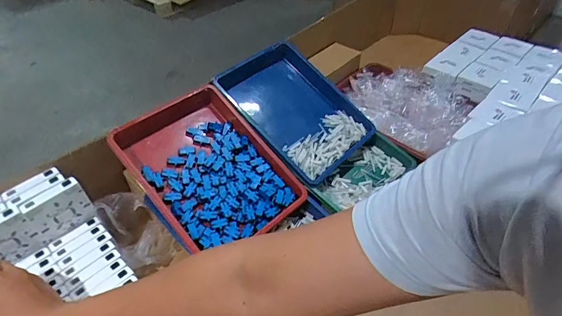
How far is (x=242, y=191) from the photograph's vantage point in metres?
0.677

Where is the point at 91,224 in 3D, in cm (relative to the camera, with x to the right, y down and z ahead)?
(-32.5, 11.5, 62.4)

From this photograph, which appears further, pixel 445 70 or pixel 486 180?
pixel 445 70

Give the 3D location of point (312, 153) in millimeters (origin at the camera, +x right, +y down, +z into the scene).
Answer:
(66, -10, 768)

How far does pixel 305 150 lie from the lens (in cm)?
76.6

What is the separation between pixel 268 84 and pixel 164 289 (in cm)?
55.3

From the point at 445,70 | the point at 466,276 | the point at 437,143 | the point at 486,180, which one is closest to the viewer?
the point at 486,180

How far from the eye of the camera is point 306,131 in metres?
0.796

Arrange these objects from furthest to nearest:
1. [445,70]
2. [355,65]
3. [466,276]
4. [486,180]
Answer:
[355,65] → [445,70] → [466,276] → [486,180]

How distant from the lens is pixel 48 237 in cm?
59.4

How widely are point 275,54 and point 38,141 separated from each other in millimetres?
1792

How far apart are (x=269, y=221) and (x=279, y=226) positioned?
0.107ft

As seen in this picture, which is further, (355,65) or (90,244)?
(355,65)

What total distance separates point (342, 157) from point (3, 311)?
1.990 feet

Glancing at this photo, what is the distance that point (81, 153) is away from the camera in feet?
2.024

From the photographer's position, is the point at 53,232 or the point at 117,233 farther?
the point at 117,233

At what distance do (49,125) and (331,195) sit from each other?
1905mm

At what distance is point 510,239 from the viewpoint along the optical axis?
0.728ft

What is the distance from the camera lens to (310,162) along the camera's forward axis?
754 millimetres

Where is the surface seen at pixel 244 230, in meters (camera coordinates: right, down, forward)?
(-0.063, 0.127, 0.638)

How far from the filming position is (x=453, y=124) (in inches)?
34.79

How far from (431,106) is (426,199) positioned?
0.729 meters

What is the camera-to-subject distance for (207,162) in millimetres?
688
